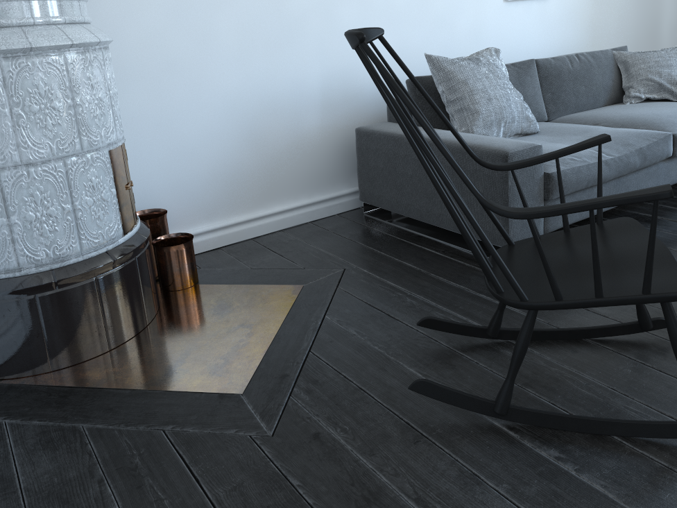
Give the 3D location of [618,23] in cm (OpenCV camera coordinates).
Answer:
(209, -171, 440)

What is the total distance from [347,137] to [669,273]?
2.09 metres

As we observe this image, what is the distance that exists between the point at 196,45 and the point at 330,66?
0.74 meters

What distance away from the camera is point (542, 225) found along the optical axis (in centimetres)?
257

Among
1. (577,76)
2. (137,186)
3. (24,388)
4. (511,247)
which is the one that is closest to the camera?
(511,247)

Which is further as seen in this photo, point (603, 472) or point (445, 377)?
point (445, 377)

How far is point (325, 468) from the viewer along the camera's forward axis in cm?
153

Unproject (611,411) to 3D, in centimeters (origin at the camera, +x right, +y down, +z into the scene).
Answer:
(70, 40, 164)

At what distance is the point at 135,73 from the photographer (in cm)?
258

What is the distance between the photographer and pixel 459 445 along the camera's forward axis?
157 cm

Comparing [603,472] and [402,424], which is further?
[402,424]

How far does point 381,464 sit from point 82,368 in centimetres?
108

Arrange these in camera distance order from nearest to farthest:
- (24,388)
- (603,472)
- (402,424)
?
1. (603,472)
2. (402,424)
3. (24,388)

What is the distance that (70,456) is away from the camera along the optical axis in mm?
1646

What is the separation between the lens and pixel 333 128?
3232 millimetres

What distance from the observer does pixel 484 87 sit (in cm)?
287

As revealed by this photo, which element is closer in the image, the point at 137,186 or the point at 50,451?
the point at 50,451

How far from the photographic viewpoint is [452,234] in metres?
2.91

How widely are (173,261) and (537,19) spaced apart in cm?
289

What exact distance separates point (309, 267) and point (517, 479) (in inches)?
56.1

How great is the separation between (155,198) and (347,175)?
1076mm

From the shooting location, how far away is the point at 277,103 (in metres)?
3.00

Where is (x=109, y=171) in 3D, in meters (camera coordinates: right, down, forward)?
(-0.78, -0.28, 2.06)
